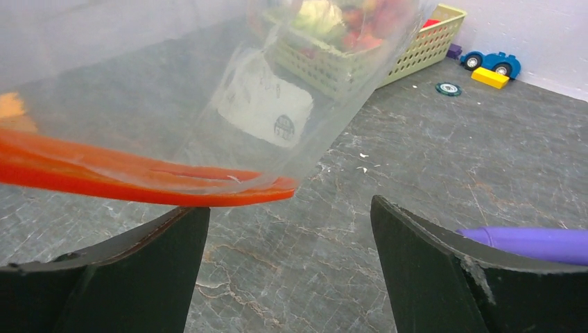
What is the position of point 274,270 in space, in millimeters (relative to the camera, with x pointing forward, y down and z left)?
(262, 90, 15)

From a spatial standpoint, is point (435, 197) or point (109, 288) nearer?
point (109, 288)

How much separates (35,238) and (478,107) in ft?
1.885

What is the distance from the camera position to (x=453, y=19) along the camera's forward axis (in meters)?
0.483

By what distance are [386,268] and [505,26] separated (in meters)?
0.581

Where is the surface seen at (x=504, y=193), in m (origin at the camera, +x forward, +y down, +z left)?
(0.328, 0.028, -0.234)

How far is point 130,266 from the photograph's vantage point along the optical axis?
0.078 m

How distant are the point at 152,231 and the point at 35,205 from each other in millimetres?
310

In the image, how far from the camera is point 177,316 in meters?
0.110

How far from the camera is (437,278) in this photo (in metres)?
0.082

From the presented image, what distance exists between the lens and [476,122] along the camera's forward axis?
0.421 metres

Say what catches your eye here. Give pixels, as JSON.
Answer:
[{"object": "orange-red zipper", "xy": [139, 184]}]

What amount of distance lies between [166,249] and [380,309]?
199 mm

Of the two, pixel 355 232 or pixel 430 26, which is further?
pixel 430 26

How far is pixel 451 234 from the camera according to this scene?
0.314 ft

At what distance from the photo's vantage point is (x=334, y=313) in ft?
0.779

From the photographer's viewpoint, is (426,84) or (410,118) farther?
(426,84)

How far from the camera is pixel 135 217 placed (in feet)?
0.987
